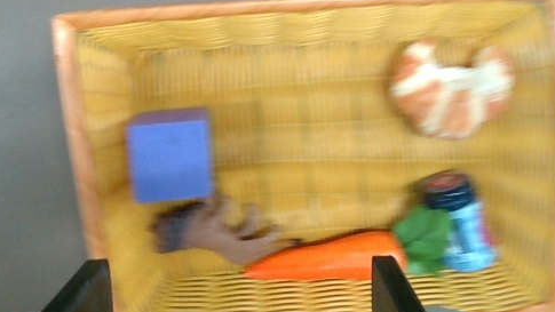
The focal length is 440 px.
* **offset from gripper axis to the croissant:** Right: 156 mm, up: 37 mm.
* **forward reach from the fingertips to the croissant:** 204 mm.
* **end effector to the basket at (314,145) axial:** 246 mm.
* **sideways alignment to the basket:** Right: 51 mm.
